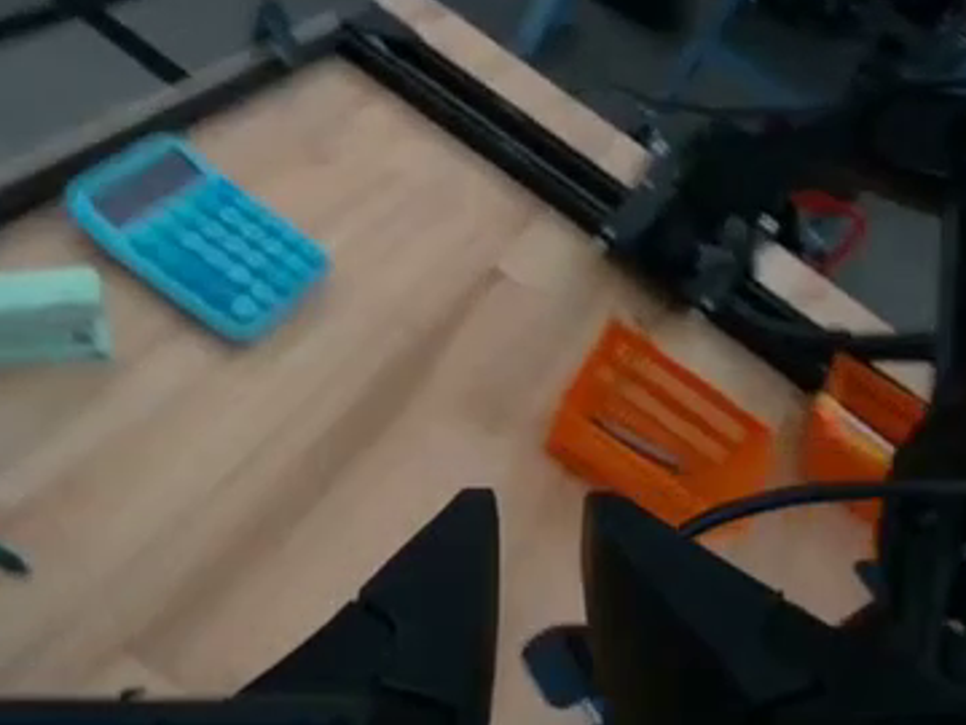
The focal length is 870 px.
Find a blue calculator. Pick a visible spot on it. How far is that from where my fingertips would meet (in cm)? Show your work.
Where the fingertips would meet: at (550, 538), depth ≈ 11.0 cm
Blue calculator: at (162, 213), depth ≈ 59.3 cm
Ahead = object depth − fingertip depth = 59.3 − 11.0 = 48.3 cm
Right of the fingertips ≈ -22.0 cm
Down from the fingertips ≈ -13.7 cm
Distance = √(ahead² + right² + down²) = √(48.3² + (-22.0)² + (-13.7)²) = 54.8 cm
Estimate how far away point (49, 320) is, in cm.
49.6
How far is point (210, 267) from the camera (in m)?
0.579
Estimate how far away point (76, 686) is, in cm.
42.4
